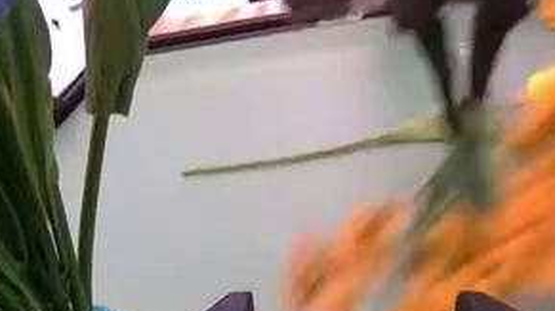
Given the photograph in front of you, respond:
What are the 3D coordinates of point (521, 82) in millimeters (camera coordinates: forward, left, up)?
(510, -202, 59)

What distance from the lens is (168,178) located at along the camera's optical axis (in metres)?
0.527

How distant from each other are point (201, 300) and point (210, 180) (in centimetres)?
14.0

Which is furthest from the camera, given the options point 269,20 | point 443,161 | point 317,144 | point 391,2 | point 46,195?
point 269,20

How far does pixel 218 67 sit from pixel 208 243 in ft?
0.974

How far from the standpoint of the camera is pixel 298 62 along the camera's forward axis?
25.79 inches

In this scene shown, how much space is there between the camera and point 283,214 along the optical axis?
1.463 feet

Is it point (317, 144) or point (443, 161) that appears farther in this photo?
point (317, 144)

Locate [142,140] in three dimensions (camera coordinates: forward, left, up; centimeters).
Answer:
(59.9, 12.9, 1.3)

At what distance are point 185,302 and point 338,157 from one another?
6.86 inches

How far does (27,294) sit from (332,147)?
1.176ft

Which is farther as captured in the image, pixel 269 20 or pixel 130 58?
pixel 269 20

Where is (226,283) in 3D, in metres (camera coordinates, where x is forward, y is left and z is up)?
(0.396, 0.033, -0.083)

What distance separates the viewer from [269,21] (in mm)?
759

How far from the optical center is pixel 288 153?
51.1cm

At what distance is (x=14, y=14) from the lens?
0.138 m

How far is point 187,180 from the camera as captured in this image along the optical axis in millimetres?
516

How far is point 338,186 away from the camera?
0.459m

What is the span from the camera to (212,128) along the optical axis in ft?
1.912

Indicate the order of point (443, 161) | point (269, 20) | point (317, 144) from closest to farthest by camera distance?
point (443, 161)
point (317, 144)
point (269, 20)

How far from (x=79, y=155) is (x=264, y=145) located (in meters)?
0.192

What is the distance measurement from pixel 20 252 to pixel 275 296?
0.234 m

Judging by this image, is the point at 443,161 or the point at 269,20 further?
the point at 269,20
